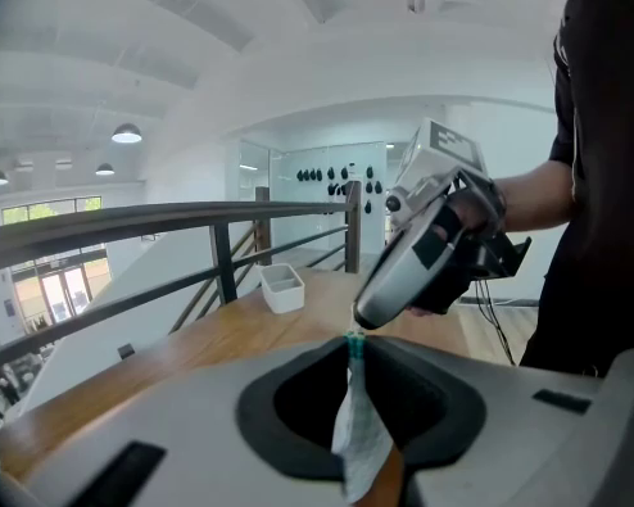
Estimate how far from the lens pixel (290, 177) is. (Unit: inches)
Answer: 180.6 in.
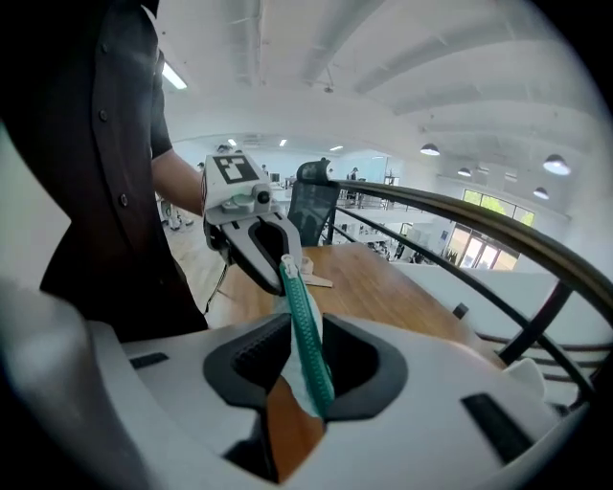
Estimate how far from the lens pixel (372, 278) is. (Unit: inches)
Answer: 17.4 in.
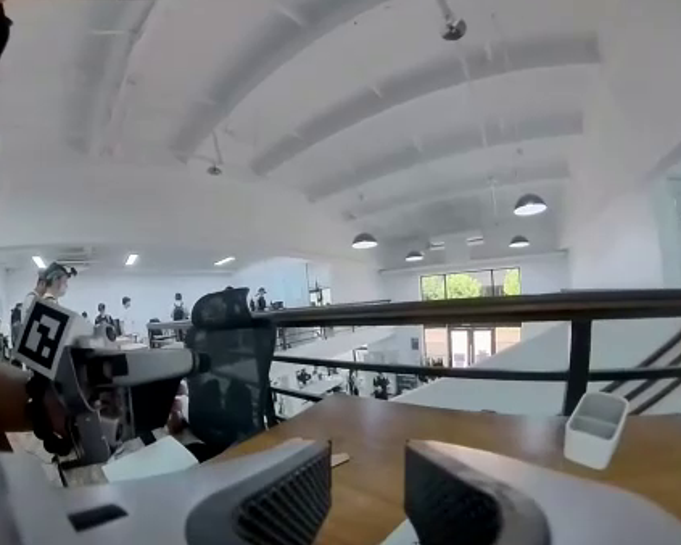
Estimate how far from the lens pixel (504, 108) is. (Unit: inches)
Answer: 115.9 in.
